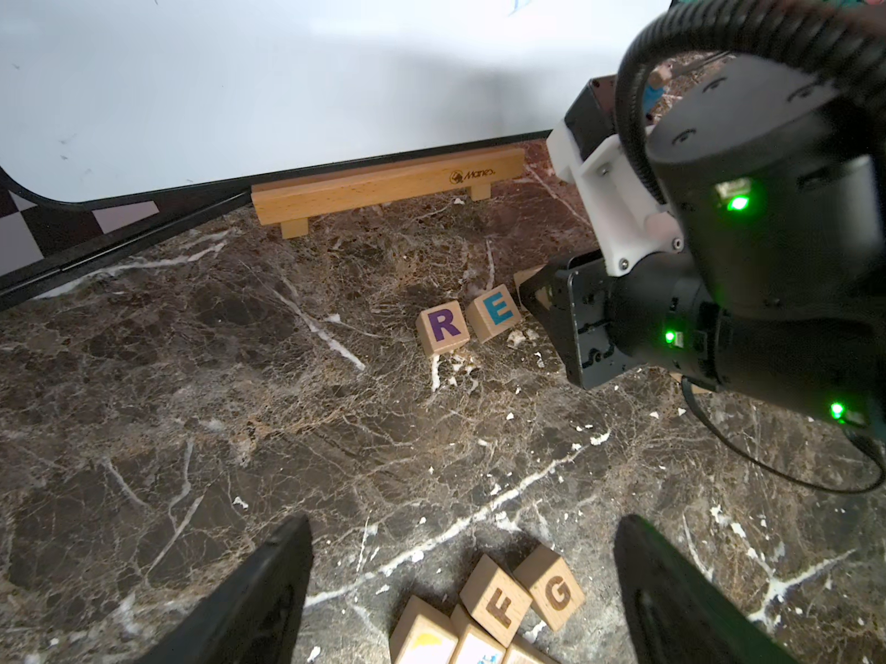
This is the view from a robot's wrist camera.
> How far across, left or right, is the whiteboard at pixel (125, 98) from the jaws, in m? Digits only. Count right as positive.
-0.164
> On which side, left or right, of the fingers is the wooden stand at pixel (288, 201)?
left
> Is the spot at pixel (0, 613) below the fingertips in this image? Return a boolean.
true
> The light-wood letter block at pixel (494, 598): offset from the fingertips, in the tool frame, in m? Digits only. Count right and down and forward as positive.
[+0.023, +0.158, +0.071]
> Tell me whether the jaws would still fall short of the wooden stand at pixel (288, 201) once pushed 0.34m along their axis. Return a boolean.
false
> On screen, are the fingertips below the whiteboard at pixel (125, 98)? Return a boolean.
true
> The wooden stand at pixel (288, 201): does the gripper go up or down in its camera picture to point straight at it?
up
